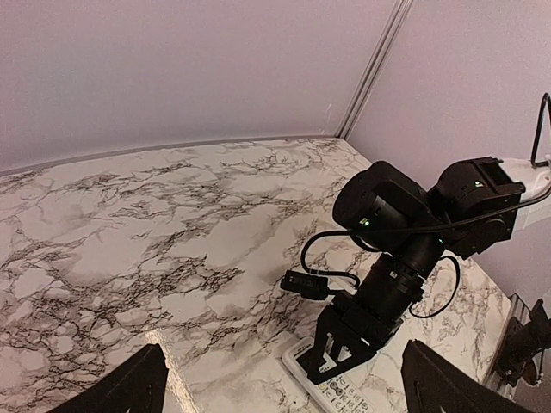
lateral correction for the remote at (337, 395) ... right
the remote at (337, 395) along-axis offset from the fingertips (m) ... 0.116
